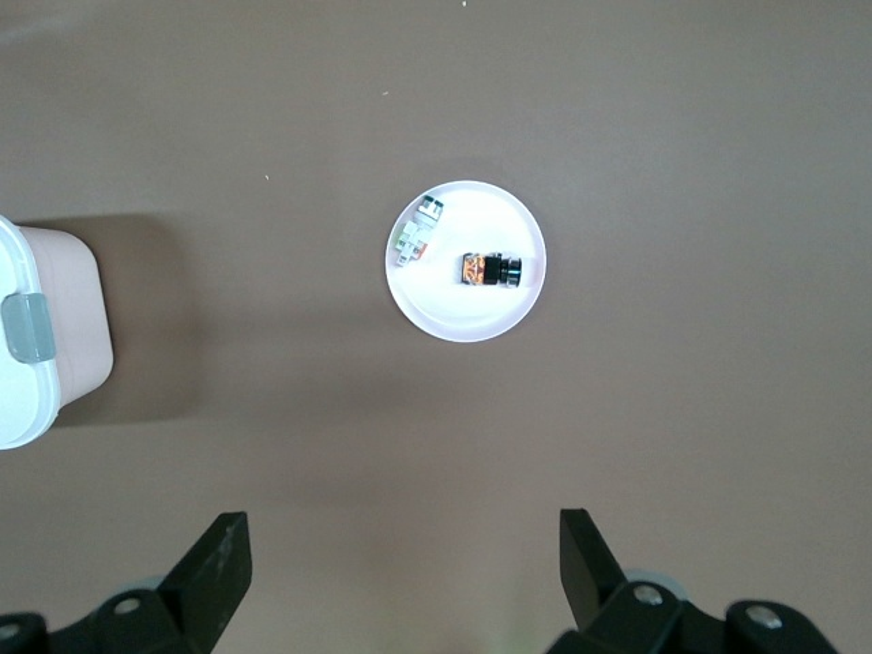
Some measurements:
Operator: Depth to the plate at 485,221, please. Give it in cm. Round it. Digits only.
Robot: 61
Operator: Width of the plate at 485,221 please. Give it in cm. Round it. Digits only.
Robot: 18
